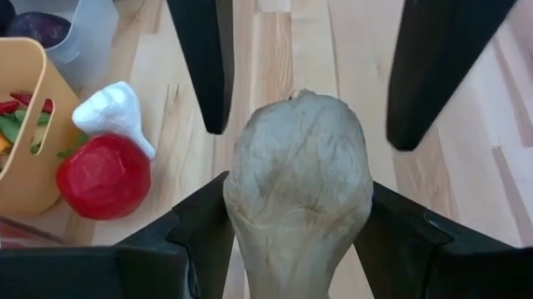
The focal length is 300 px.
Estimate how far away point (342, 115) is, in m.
0.08
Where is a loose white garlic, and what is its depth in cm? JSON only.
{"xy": [110, 112], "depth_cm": 25.3}
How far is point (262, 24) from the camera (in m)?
0.35
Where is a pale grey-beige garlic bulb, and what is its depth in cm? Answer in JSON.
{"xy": [297, 183], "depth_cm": 7.1}
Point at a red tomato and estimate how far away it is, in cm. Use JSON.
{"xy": [102, 177], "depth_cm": 21.6}
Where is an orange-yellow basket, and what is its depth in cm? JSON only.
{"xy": [11, 85], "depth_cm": 29.4}
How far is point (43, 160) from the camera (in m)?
0.23
